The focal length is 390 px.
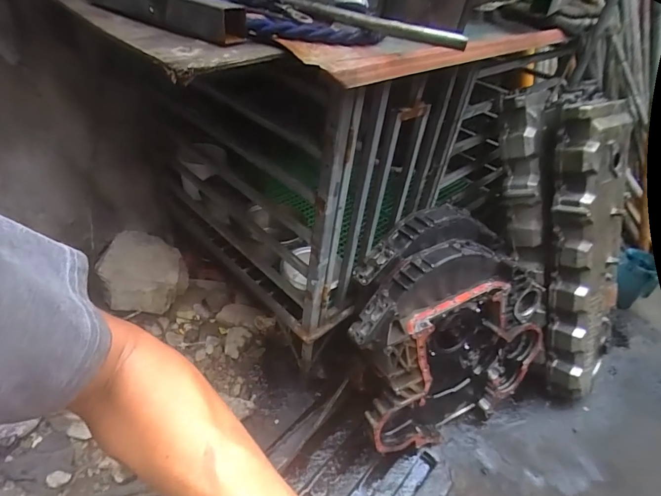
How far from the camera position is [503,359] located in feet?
4.508

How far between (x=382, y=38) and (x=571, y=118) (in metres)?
0.752

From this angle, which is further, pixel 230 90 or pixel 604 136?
pixel 604 136

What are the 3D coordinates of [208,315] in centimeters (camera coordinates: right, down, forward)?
(-49.8, 27.5, 159.5)

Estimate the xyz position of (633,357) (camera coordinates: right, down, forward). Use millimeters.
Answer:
(1308, 472, 1689)

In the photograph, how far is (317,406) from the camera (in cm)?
136.2

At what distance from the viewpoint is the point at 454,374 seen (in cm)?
134.6

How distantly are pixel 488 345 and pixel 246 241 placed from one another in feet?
2.969

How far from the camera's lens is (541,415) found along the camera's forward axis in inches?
57.11

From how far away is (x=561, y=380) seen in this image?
1.441 metres

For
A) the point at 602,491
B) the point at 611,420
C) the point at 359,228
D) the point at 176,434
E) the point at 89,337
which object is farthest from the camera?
the point at 611,420

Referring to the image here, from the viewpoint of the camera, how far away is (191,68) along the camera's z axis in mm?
560

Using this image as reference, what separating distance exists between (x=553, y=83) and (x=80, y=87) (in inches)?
66.74

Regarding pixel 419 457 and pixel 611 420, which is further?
pixel 611 420

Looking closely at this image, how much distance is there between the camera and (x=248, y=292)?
1590mm

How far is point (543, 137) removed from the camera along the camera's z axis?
1.247 meters

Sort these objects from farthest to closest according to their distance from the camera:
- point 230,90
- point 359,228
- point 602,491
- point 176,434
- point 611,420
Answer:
point 611,420
point 602,491
point 359,228
point 230,90
point 176,434

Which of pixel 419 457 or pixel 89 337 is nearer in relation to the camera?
pixel 89 337

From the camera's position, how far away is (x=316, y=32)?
67.2cm

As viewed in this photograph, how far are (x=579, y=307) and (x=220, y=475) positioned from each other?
4.534 ft

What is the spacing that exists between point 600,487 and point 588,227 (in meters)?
0.845

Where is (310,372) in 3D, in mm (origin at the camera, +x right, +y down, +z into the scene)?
(-72, 449, 1408)

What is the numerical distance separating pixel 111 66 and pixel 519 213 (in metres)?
1.440
